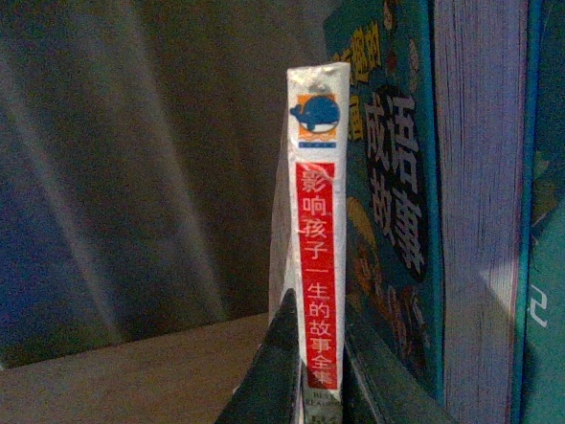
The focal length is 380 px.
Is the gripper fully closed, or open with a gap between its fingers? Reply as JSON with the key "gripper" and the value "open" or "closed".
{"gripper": "open"}
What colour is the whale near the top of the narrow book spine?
Blue
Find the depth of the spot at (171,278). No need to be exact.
Roughly 0.47m.
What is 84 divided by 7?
84 divided by 7 is 12.
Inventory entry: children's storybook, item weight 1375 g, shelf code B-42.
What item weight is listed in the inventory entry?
1375 g
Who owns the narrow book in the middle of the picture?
I can't tell from the photo who owns the book.
